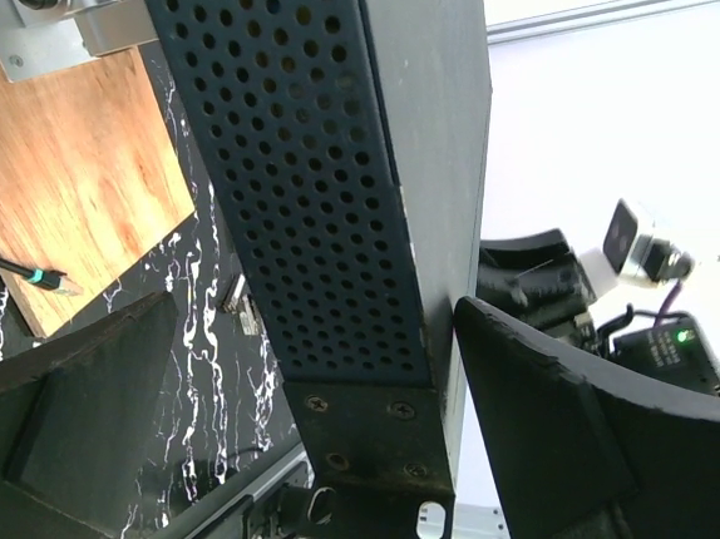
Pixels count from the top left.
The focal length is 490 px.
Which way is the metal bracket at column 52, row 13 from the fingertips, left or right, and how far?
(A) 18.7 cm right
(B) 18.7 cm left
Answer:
B
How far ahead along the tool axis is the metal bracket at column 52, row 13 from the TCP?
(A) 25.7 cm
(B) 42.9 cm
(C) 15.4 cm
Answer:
A
